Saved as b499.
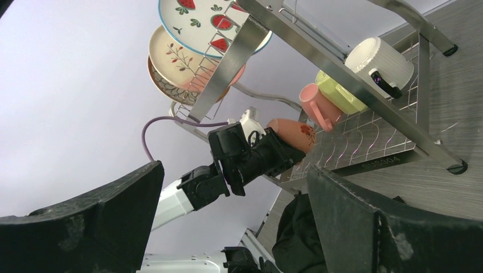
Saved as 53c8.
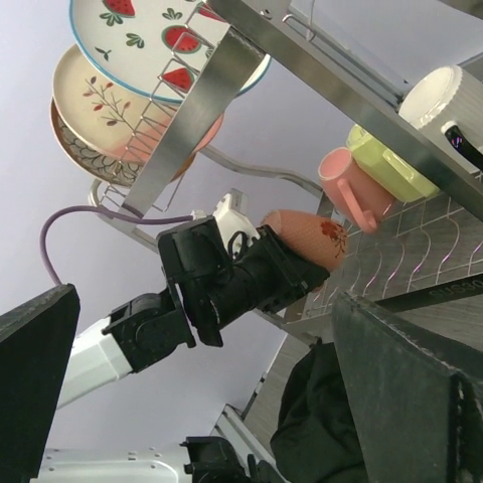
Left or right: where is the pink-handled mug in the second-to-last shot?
Right.
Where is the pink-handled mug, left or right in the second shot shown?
Right.
